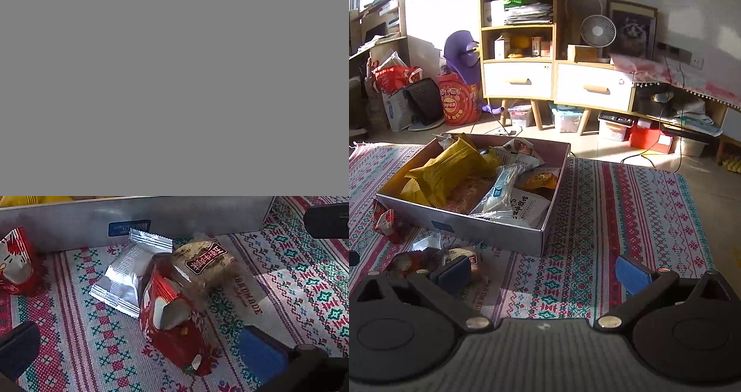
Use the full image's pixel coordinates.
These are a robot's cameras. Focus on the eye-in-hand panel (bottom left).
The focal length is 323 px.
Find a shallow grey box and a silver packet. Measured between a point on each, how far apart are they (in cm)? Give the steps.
Shallow grey box: pixel (180, 212), depth ~ 24.0 cm
Silver packet: pixel (128, 277), depth ~ 20.3 cm
Difference across the image ~ 5.9 cm
Depth difference = 24.0 - 20.3 = 3.7 cm
Straight-line distance = sqrt(difference across the image**2 + depth difference**2) = sqrt(5.9**2 + 3.7**2) = 7.0 cm
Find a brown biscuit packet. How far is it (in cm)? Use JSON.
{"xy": [206, 264], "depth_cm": 21.6}
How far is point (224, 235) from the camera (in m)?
0.270
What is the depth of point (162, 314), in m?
0.157
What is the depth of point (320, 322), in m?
0.213
